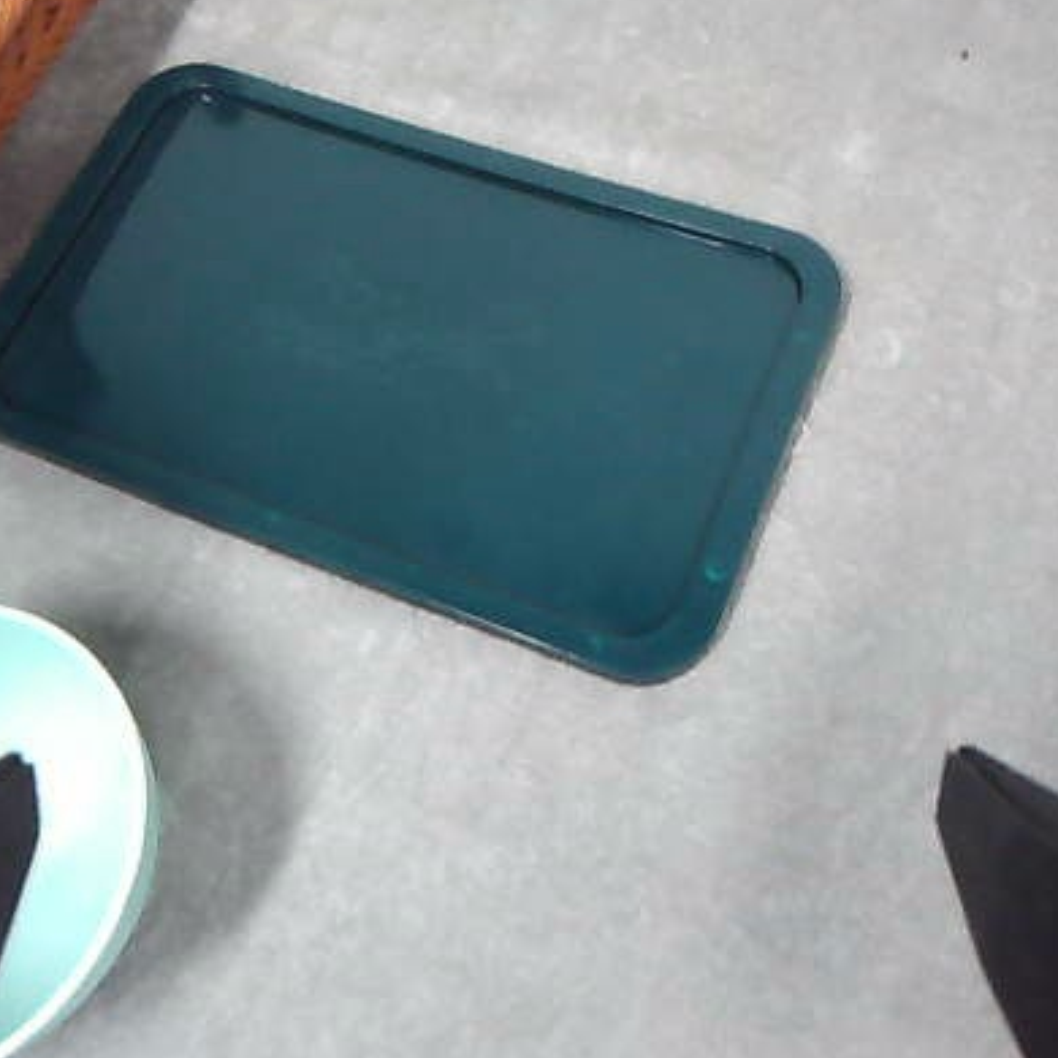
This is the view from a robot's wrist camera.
End to end, the dark tray spans about 27.5 centimeters.
